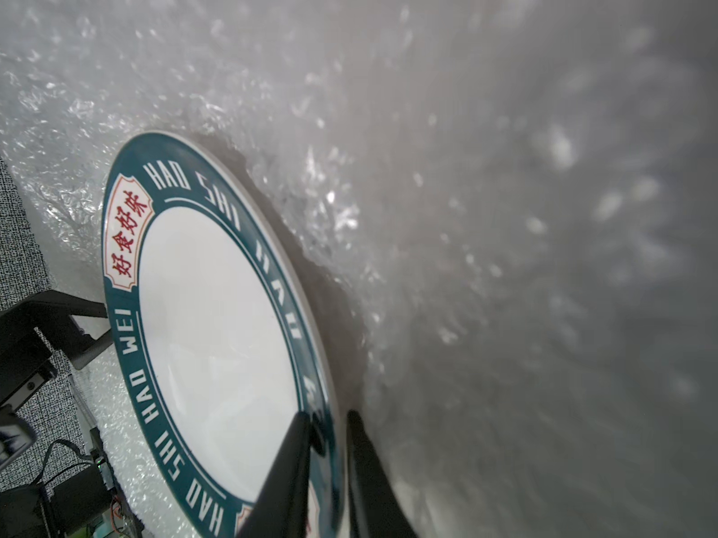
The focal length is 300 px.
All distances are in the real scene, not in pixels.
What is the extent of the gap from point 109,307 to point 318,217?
182 millimetres

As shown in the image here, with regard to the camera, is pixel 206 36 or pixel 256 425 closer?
pixel 206 36

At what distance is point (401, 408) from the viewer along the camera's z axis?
8.9 centimetres

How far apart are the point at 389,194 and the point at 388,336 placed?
0.120ft

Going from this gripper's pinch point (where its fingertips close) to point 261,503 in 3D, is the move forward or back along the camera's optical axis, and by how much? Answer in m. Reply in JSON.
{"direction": "back", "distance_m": 0.036}

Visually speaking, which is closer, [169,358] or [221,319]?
[221,319]

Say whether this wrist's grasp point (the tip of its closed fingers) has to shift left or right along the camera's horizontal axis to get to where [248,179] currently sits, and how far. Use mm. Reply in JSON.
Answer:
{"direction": "left", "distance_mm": 29}

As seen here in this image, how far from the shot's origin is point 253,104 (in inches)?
3.58

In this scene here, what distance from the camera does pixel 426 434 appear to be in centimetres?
8.6

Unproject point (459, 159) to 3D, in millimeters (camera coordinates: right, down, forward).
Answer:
(21, -21, 65)

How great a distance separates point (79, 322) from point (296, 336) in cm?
24.8

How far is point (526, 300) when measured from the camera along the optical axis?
2.56 inches

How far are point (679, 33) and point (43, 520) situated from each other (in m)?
0.621

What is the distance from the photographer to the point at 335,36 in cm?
7.2

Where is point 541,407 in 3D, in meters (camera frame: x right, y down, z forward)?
(0.038, 0.027, 0.068)

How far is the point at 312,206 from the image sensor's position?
0.292ft

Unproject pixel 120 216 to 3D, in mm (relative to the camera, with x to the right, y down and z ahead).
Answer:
(-125, -26, 144)

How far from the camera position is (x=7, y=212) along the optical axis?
50.5cm

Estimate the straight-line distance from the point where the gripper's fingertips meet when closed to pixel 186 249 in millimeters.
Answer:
90

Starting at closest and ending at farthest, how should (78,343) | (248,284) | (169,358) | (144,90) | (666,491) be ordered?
(666,491) → (248,284) → (144,90) → (169,358) → (78,343)

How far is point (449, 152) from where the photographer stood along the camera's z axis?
0.066 metres

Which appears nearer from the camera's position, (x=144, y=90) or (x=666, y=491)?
(x=666, y=491)

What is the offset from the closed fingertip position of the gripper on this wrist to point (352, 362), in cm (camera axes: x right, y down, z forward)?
(0.7, -2.1, 0.0)

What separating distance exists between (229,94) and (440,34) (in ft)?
0.230

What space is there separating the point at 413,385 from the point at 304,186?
6.2 cm

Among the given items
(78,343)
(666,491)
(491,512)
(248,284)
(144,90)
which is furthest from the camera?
(78,343)

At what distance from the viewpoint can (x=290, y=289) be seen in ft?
0.285
